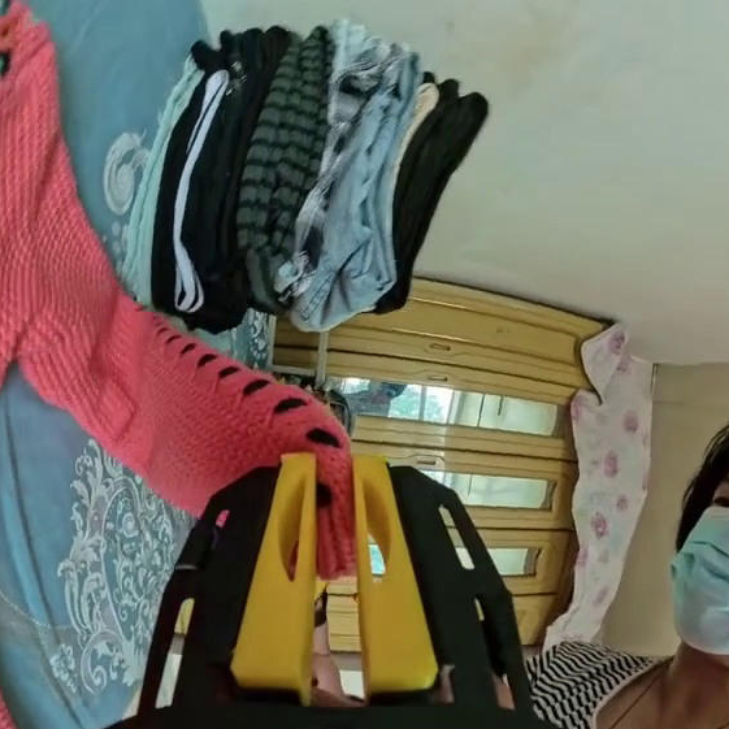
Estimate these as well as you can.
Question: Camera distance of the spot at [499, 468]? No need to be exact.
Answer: 1.55 m

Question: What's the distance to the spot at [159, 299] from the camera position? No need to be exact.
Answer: 0.43 m

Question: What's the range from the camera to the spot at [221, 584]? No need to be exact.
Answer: 0.07 m

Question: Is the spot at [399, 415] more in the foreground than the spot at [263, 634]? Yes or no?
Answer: no

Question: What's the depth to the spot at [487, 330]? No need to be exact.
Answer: 1.58 m

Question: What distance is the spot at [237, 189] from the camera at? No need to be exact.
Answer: 0.38 m

